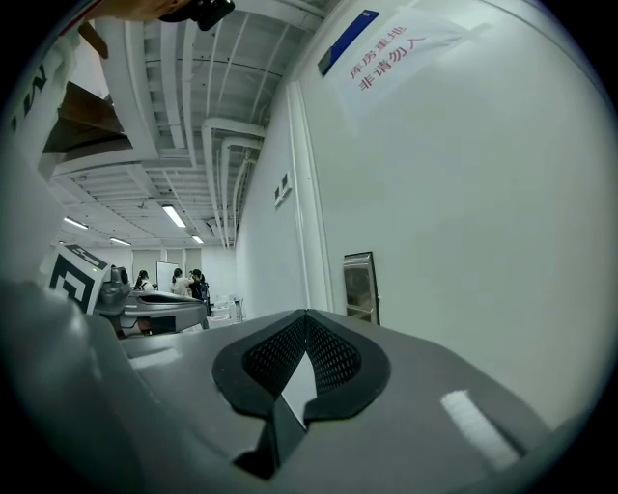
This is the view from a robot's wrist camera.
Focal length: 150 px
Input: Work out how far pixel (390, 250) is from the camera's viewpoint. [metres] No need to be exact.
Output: It's roughly 0.21 metres from the lens.
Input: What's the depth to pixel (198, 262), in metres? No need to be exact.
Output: It's 3.03 metres away.
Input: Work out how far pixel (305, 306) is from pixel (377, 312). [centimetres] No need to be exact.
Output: About 23 centimetres.
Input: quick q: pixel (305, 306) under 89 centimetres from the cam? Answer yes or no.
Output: Yes
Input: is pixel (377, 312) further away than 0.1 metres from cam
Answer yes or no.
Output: Yes
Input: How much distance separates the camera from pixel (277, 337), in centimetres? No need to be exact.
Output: Looks like 7 centimetres.
